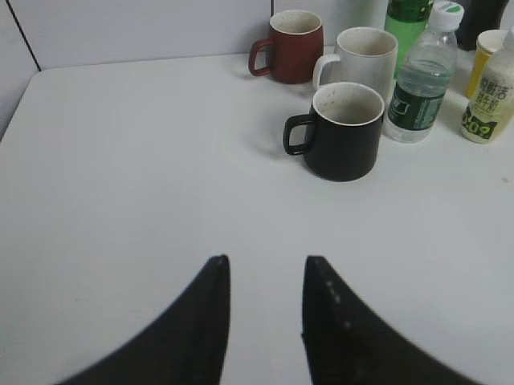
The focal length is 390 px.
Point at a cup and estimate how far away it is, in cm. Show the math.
Pixel: (338, 148)
Edge pixels: (324, 177), (341, 82)
Apparent size = √((341 - 324)² + (177 - 82)²) = 97 px
Physical size ≈ 11.6 cm
Depth = focal length · physical size / apparent size = 390 · 11.6 / 97 = 46.6 cm
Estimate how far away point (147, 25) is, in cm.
63.6
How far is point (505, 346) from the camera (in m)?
0.343
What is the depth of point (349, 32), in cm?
56.4
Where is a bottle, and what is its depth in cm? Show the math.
Pixel: (426, 74)
Edge pixels: (404, 62), (449, 81)
Apparent size = √((449 - 404)² + (81 - 62)²) = 49 px
Physical size ≈ 5.5 cm
Depth = focal length · physical size / apparent size = 390 · 5.5 / 49 = 43.8 cm
